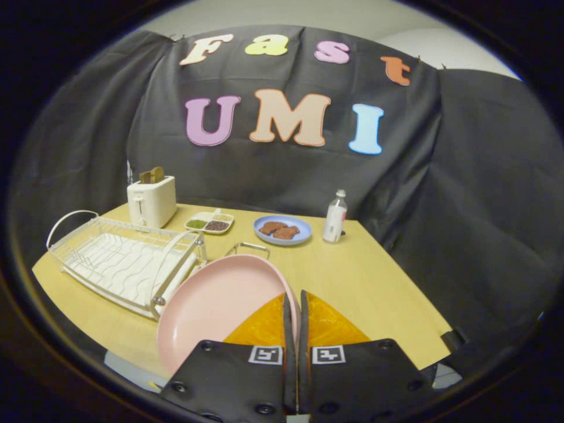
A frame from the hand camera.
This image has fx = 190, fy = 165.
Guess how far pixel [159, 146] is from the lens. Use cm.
83.0 cm from the camera.
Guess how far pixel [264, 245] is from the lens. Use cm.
56.4 cm from the camera.
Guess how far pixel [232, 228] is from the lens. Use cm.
63.8 cm from the camera.
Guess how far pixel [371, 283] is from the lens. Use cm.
41.4 cm from the camera.
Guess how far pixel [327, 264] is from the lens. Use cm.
49.3 cm from the camera.
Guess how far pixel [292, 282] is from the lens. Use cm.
41.5 cm from the camera.
